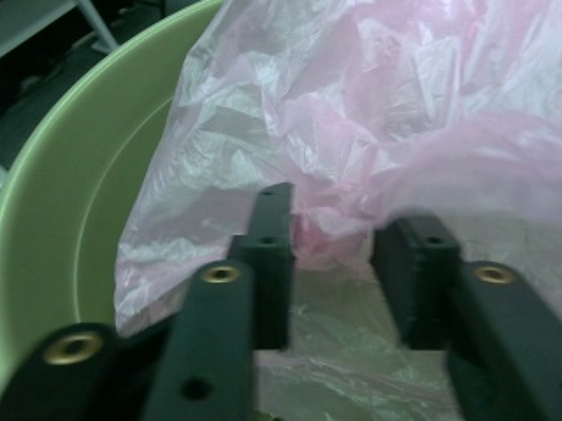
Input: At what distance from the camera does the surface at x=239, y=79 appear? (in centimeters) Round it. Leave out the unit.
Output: 16
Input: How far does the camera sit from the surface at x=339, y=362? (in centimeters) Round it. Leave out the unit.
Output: 11
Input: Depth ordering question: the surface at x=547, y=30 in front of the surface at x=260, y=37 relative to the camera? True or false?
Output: true
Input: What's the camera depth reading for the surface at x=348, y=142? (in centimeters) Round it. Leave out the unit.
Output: 11
